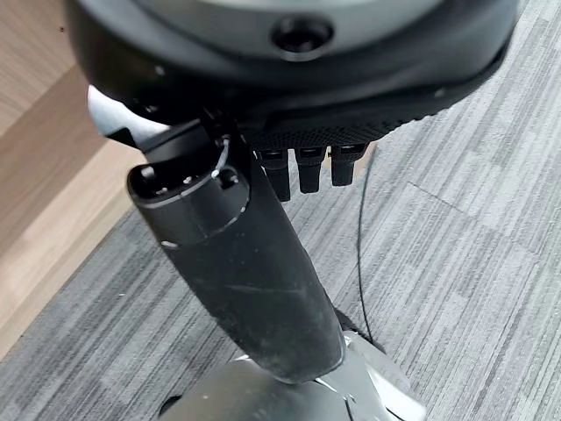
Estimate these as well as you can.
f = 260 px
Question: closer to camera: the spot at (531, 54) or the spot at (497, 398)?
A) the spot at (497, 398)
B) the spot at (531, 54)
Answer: A

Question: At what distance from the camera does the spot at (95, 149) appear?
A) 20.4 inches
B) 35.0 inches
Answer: A

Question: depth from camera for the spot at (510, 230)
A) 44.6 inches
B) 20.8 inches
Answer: B

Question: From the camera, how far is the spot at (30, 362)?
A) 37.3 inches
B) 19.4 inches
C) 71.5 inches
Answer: B

